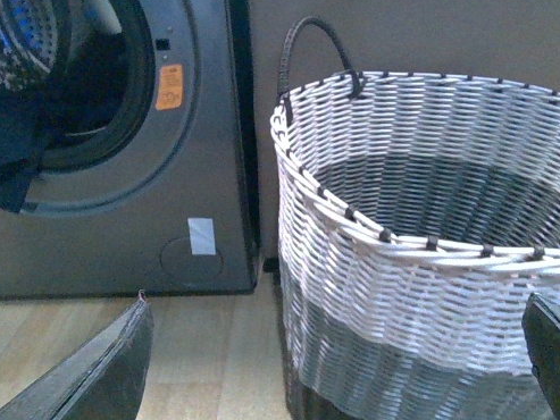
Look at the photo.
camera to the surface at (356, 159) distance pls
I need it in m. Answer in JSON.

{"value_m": 0.644}

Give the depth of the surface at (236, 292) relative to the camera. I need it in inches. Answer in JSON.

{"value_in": 31.9}

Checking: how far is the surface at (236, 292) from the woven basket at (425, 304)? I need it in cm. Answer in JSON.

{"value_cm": 53.0}

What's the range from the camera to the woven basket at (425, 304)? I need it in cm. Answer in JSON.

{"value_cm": 31.9}

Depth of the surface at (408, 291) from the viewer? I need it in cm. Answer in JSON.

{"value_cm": 31.7}

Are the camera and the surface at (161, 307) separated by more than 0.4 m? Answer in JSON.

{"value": true}

